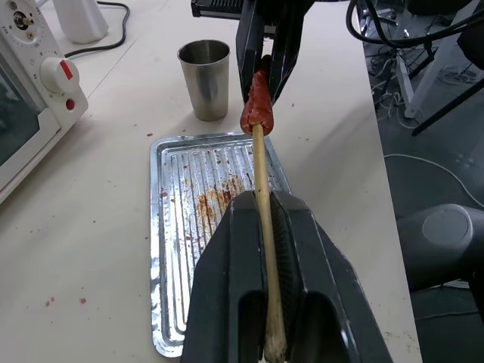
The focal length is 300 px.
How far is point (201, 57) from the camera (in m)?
0.367
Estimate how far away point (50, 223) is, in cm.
29.3
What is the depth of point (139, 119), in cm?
38.9
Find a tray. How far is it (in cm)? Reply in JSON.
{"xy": [178, 250], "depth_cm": 25.7}
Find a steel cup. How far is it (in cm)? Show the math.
Pixel: (205, 79)
Endpoints: (203, 40), (203, 120)
Size in pixels = 120 - 40 = 80 px
Physical size ≈ 9.6 cm
Distance from the camera = focal length * physical size / size in pixels = 300 * 9.6 / 80 = 36.0 cm
